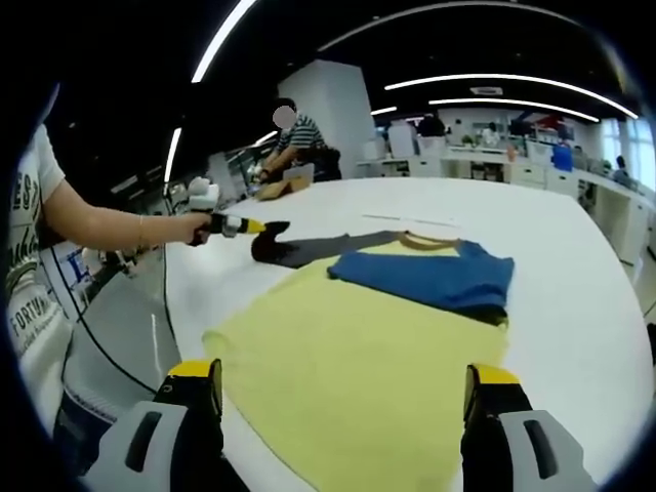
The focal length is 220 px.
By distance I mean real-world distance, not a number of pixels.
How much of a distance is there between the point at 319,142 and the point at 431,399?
1.813 m

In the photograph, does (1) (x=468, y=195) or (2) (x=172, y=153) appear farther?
(2) (x=172, y=153)

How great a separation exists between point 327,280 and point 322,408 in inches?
8.64

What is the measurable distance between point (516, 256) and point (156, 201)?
5507mm

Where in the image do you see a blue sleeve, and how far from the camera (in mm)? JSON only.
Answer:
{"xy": [432, 276], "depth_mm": 301}

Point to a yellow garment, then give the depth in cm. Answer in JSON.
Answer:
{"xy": [349, 337], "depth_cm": 24.8}

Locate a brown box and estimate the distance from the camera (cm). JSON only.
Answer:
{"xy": [276, 186], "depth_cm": 132.5}

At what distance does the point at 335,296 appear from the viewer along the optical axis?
322 millimetres

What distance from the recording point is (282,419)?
16.6cm

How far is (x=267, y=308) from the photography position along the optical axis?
0.332m

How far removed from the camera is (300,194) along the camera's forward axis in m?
1.225

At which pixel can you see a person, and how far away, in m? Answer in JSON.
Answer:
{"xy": [297, 142], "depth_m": 1.517}

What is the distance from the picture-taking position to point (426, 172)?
2120 millimetres

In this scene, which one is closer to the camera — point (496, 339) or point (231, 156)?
point (496, 339)

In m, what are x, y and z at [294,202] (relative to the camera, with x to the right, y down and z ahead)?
(-0.217, -0.299, 1.035)

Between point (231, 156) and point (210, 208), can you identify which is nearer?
point (210, 208)

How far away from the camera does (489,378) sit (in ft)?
0.235

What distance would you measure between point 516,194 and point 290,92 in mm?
3486

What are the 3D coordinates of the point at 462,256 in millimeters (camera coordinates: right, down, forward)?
(209, -10, 324)

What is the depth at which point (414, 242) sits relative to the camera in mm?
392

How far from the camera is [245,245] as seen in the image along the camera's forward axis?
631mm
